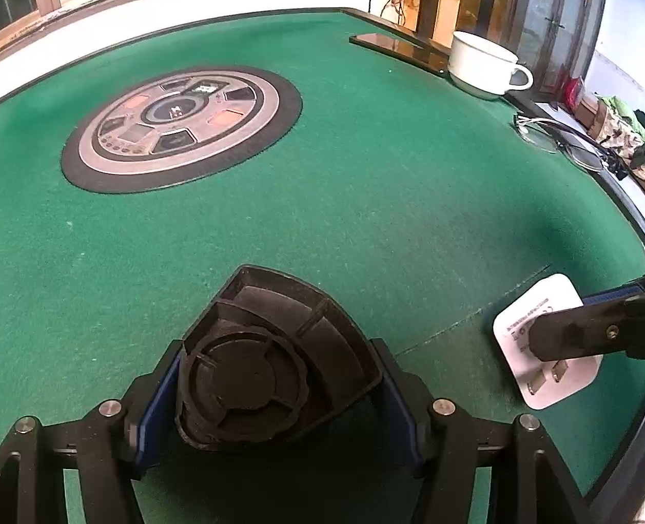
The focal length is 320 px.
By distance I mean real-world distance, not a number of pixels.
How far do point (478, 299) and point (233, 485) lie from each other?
0.466ft

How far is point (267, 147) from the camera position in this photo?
0.208m

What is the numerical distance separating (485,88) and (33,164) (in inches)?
19.23

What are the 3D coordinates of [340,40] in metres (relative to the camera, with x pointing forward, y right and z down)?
(0.389, 0.039, -0.329)

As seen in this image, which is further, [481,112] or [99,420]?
[481,112]

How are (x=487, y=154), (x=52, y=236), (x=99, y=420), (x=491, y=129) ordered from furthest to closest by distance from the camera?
(x=491, y=129)
(x=487, y=154)
(x=52, y=236)
(x=99, y=420)

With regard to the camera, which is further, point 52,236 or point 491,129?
point 491,129

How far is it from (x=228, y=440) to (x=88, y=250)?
14.1 cm

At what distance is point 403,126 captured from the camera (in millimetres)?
242

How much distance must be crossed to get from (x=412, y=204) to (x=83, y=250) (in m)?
0.200

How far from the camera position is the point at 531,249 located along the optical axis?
0.176m

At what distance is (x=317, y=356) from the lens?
103 millimetres

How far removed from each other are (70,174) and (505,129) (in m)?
0.406

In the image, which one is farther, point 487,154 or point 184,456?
point 487,154

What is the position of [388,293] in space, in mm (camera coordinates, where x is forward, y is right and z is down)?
(149, 32, 15)

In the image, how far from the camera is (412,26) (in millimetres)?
1232

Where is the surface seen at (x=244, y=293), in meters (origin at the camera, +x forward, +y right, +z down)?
(0.114, -0.029, 0.012)

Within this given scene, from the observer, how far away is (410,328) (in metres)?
0.139

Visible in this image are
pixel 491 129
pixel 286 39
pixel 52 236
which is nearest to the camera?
pixel 52 236

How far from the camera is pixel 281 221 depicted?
169 millimetres

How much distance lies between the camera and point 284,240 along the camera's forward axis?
0.162 m

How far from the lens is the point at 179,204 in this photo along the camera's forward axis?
0.172 meters

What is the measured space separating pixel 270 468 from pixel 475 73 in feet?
1.308
